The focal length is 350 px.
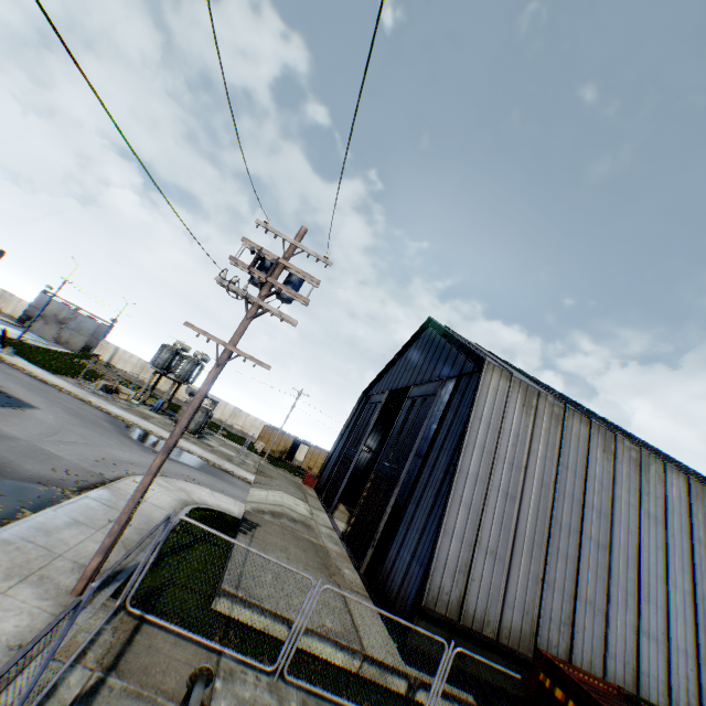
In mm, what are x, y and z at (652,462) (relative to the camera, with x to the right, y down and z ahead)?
(14012, 5135, 16516)

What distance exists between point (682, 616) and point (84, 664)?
20.0 metres

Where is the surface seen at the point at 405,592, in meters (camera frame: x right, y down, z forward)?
(1.91, 8.76, 12.88)

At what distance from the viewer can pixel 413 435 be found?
63.4 ft

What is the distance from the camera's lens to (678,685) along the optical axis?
12.9 m

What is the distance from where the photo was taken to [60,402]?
72.7ft

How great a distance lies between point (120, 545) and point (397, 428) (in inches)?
607

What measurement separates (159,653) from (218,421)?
50768mm

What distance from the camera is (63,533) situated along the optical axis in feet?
30.0

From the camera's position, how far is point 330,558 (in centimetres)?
1648

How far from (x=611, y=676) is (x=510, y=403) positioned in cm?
980

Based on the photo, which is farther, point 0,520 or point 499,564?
point 499,564

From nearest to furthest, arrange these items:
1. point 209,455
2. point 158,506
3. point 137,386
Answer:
point 158,506 → point 209,455 → point 137,386

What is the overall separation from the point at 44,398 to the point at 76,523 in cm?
1568

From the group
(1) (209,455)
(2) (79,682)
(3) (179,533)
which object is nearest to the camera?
(2) (79,682)

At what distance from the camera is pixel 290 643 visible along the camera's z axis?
8031 mm

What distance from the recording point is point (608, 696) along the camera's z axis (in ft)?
27.1

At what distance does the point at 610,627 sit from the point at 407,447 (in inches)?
403

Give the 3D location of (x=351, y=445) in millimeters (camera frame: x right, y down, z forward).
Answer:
(-146, 8134, 31172)

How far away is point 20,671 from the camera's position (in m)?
5.36

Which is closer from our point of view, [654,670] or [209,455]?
[654,670]

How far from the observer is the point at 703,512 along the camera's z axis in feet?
53.7

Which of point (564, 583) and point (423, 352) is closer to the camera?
point (564, 583)
